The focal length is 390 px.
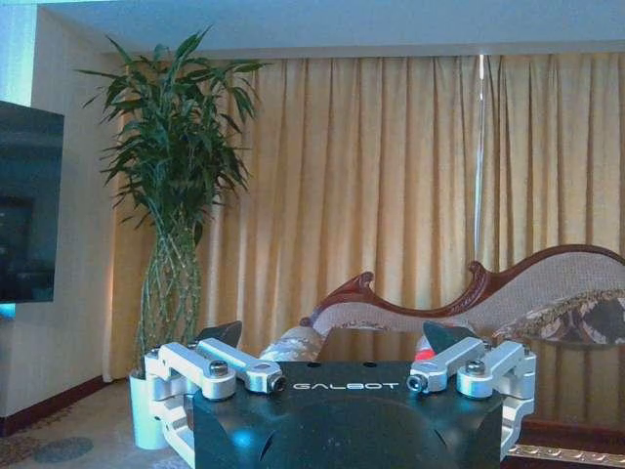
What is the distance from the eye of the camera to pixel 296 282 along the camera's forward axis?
256.8 cm

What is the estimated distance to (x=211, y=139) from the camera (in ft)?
6.400

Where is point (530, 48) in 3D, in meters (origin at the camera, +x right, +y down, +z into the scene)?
(1.351, -1.198, 2.384)

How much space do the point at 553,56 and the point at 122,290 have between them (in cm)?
330.6

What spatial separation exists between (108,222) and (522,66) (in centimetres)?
297.4

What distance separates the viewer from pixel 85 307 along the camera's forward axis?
244.8 cm

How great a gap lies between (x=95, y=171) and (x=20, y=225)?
824mm

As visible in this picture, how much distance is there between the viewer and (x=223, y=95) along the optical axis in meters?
2.655

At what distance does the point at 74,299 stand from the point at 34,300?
0.550m

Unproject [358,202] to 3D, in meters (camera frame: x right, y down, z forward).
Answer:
(0.289, -0.242, 2.537)

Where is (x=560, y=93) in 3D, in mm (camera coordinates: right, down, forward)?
(1584, -946, 2462)

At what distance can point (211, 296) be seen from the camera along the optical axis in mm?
2581

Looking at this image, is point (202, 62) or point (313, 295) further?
point (313, 295)

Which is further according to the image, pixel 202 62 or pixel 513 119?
pixel 513 119

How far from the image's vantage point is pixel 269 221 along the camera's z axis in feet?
8.520

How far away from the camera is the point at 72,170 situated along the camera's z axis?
231.2cm

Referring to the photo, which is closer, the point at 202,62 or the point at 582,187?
the point at 202,62

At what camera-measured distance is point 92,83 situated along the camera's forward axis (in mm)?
2448

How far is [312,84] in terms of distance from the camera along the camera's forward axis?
261.0 cm

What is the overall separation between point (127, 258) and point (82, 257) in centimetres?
33.1

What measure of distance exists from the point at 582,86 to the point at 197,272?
2.642 m
